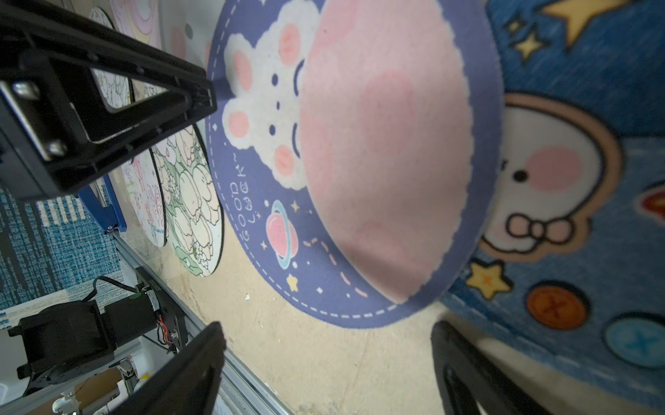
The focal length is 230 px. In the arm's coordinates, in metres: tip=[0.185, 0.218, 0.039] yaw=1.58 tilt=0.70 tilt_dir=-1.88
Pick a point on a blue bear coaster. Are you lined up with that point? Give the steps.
Blue bear coaster: at (576, 180)
Spot straight below the gripper: (365, 302)
Gap right in the picture ≈ 0.062 m
Gap up in the picture ≈ 0.063 m
Picture right, in the arm's axes = (cos(yaw), sin(yaw)) = (cos(1.58), sin(1.58)) = (-0.009, 1.000)
Picture up, in the arm's axes = (-sin(yaw), cos(yaw)) = (-1.000, -0.009)
Move = gap right × picture right + gap up × picture up = 0.062 × (-0.009, 1.000) + 0.063 × (-1.000, -0.009) = (-0.064, 0.061) m
Target = tip + move = (0.185, 0.218) + (-0.064, 0.061) = (0.121, 0.279) m
Length of the move = √((-0.064)² + 0.061²) = 0.088 m
Lined up (within 0.02 m)? 0.088 ≥ 0.02, so no
